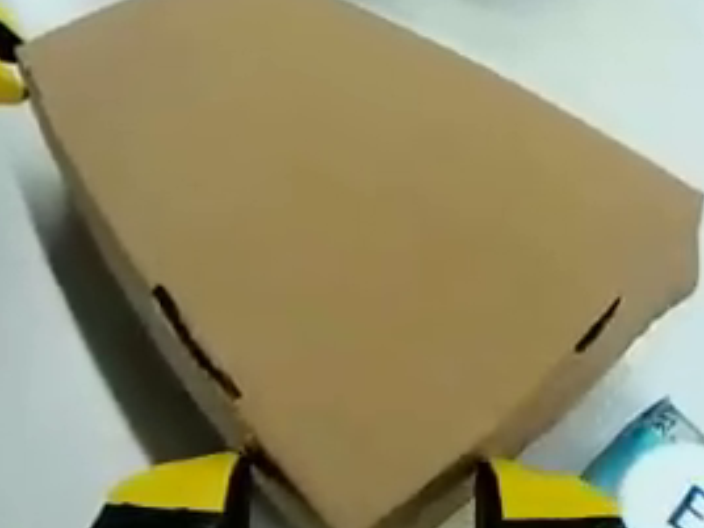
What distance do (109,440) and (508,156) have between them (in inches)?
7.20

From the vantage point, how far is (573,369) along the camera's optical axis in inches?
4.87

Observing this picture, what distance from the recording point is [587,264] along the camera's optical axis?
0.426ft

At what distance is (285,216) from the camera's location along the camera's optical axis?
148mm

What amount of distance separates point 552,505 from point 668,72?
0.431 meters

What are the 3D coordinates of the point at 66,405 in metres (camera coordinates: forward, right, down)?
(0.211, -0.121, 0.063)

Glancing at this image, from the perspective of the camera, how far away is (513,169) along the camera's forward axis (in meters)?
0.154

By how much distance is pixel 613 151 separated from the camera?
0.518ft

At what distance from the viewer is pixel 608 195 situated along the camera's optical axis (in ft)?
0.476

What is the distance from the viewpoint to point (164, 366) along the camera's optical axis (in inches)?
8.89

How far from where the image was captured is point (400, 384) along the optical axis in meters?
0.115

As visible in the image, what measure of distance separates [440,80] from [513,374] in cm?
11.8

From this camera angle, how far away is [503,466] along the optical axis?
106 mm

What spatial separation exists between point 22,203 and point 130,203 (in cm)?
19.8

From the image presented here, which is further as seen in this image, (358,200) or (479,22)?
(479,22)

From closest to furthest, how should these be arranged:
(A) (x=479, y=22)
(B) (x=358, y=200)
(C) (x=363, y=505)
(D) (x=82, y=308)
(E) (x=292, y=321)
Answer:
(C) (x=363, y=505) < (E) (x=292, y=321) < (B) (x=358, y=200) < (D) (x=82, y=308) < (A) (x=479, y=22)

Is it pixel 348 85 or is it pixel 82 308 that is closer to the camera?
pixel 348 85

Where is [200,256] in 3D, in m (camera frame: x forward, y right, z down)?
(0.140, -0.039, -0.002)

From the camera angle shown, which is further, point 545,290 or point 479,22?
point 479,22

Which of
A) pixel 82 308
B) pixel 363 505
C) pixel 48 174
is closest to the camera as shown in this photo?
pixel 363 505

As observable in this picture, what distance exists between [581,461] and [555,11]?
1.415 feet

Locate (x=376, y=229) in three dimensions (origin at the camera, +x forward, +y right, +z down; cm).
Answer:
(14.2, 0.6, -0.9)

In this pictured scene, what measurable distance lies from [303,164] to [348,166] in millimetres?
13
